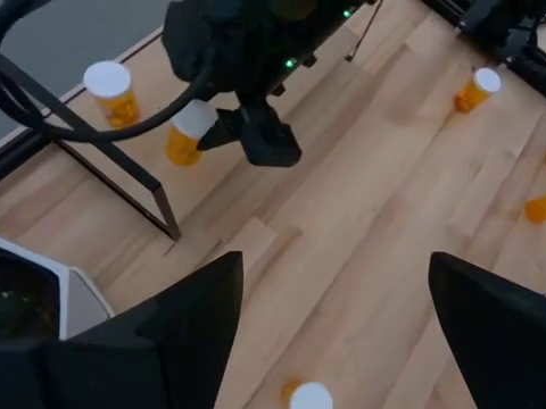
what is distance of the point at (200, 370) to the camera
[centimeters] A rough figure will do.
8 centimeters
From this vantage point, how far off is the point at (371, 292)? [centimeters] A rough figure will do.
48 centimeters
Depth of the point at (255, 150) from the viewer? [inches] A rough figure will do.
12 inches
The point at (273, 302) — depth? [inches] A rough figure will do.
18 inches
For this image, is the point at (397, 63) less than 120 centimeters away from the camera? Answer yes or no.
yes
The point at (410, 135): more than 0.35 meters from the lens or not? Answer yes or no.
yes
